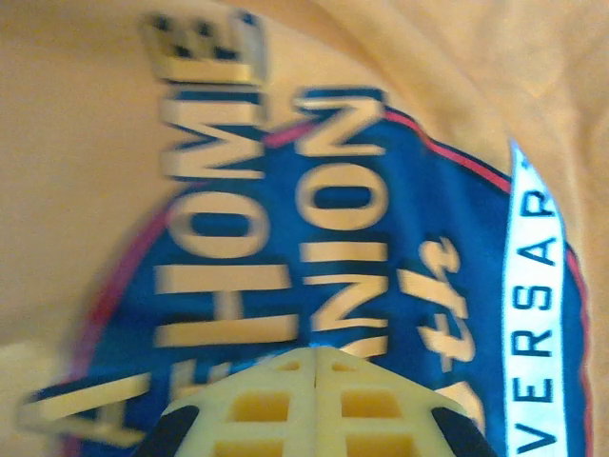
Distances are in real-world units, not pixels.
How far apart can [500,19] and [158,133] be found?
0.396 feet

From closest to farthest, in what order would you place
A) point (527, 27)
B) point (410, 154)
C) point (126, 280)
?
point (126, 280)
point (410, 154)
point (527, 27)

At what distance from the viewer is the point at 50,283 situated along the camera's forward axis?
84mm

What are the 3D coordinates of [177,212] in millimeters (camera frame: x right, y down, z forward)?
(-33, -4, 93)

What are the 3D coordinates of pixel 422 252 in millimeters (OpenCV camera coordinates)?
(33, 7, 108)

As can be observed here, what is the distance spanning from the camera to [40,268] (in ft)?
0.28

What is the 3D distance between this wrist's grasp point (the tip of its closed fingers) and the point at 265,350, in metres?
0.01

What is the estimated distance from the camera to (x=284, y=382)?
72 mm

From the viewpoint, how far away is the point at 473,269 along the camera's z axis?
0.371 feet

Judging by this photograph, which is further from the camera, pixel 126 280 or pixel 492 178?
pixel 492 178

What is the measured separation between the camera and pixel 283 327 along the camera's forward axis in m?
0.10

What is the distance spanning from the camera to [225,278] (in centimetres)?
9.5

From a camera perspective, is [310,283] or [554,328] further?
[554,328]

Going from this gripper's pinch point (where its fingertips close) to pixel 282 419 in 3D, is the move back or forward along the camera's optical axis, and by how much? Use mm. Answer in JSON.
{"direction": "back", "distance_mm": 26}

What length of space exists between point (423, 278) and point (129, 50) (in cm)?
9.9

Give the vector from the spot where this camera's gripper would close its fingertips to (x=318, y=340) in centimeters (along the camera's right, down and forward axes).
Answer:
(0.1, -0.6, 0.5)

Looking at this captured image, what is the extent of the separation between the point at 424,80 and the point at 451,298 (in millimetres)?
67

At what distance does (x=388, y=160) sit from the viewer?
0.11 meters

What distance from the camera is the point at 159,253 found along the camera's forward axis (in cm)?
9.1

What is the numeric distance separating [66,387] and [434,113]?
12.2 cm

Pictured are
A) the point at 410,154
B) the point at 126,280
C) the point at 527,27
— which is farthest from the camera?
the point at 527,27

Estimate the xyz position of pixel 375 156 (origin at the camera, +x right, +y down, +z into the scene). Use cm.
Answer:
(1.9, -2.1, 10.7)

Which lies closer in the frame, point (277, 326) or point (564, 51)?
point (277, 326)

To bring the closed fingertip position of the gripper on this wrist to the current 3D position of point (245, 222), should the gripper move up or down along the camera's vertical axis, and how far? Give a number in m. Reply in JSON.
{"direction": "up", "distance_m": 0.037}

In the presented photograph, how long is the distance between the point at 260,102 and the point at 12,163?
6.0cm

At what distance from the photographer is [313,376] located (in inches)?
2.91

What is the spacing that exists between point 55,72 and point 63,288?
0.168 ft
